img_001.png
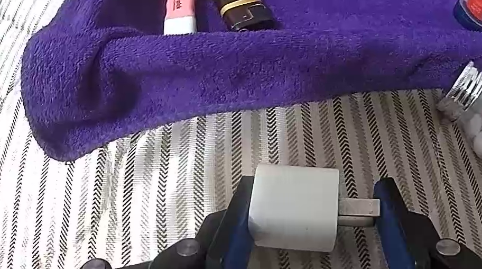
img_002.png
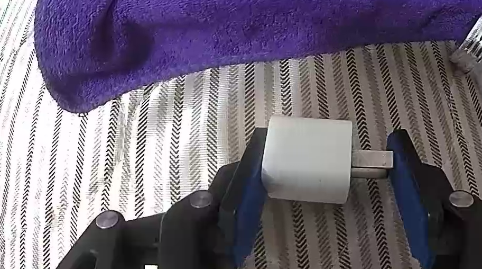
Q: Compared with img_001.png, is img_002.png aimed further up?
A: no
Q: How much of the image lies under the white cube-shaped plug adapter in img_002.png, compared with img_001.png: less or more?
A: more
